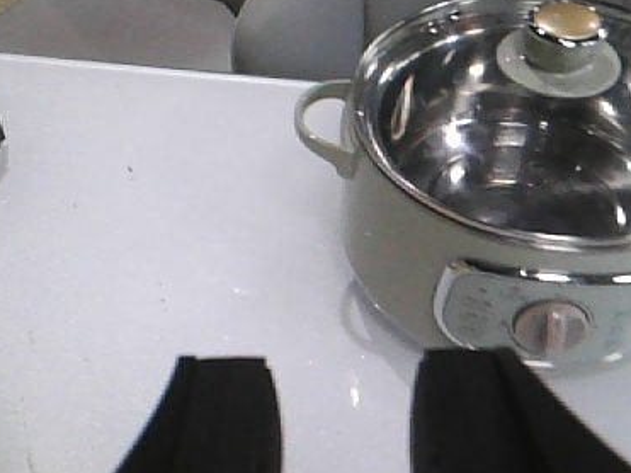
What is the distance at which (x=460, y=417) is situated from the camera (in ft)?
0.339

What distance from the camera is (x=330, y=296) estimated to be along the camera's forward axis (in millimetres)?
584

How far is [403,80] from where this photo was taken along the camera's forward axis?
50.3 centimetres

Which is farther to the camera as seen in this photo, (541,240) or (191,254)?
(191,254)

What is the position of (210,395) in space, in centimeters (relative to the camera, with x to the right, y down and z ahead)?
(-1.3, 2.0, 10.5)

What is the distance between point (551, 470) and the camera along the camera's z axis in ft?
0.285

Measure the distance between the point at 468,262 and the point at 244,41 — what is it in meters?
0.428

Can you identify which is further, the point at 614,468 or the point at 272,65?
the point at 272,65

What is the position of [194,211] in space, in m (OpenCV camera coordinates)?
(-0.092, -0.019, 0.639)

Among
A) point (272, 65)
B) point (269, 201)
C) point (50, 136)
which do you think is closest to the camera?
point (269, 201)

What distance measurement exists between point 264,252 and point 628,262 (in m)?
0.267

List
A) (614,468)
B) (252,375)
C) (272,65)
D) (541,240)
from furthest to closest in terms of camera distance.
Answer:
(272,65) → (541,240) → (252,375) → (614,468)

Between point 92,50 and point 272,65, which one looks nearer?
point 272,65

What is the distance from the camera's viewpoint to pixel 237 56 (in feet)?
2.631

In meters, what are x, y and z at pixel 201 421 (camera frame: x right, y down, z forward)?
(-0.013, 0.021, 0.100)

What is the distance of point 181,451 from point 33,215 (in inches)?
22.86

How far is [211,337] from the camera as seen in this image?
22.11 inches

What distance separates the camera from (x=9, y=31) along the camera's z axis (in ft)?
4.353

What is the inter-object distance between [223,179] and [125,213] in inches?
3.17

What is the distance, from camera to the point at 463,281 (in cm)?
45.3

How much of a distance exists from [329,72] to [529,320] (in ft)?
1.483

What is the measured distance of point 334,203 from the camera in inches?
25.41

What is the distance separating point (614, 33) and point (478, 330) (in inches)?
8.42
